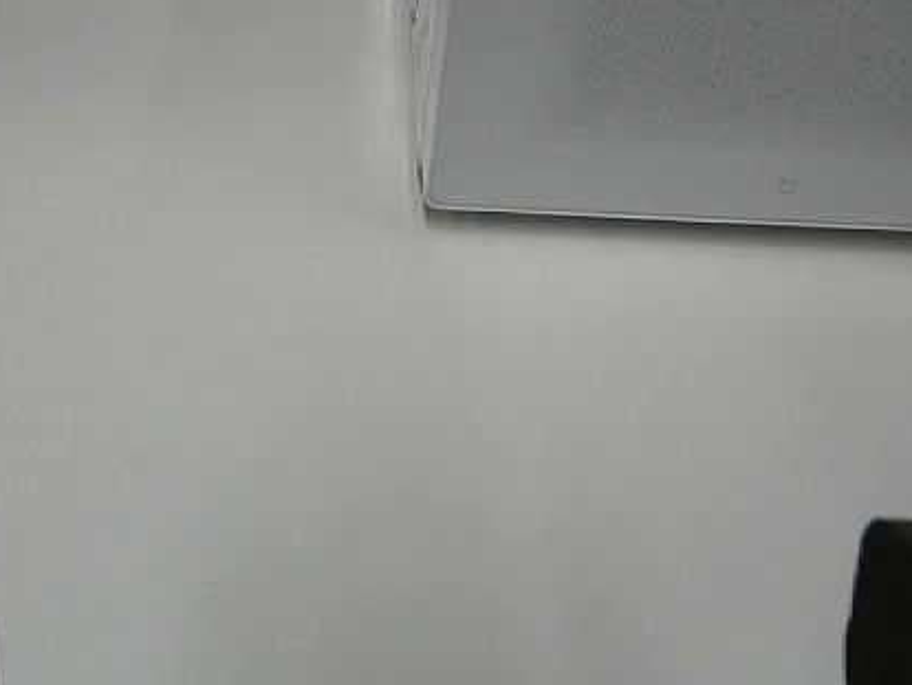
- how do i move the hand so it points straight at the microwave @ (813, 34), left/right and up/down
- right by 0.154 m, up by 0.027 m
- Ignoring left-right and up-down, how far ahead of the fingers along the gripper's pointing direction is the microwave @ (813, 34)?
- 0.327 m
